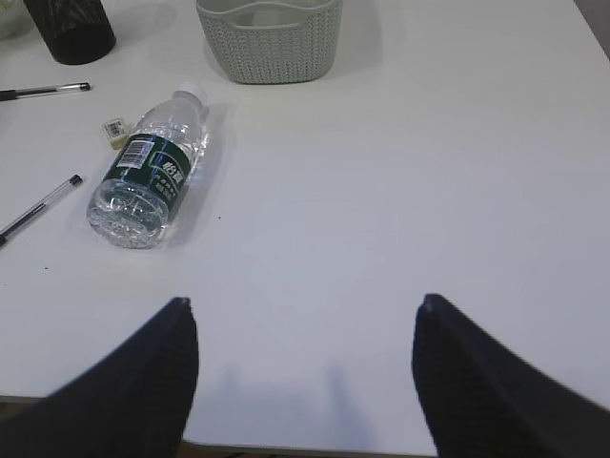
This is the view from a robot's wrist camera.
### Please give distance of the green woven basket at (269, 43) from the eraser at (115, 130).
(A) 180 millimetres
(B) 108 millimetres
A

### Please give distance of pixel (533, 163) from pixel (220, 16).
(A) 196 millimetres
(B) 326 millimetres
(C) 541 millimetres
B

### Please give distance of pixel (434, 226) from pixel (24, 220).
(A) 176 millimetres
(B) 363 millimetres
B

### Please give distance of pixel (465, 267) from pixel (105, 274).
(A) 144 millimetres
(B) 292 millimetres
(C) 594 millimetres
B

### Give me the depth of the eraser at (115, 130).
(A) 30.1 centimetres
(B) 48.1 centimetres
B

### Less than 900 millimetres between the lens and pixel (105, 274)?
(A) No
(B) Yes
B

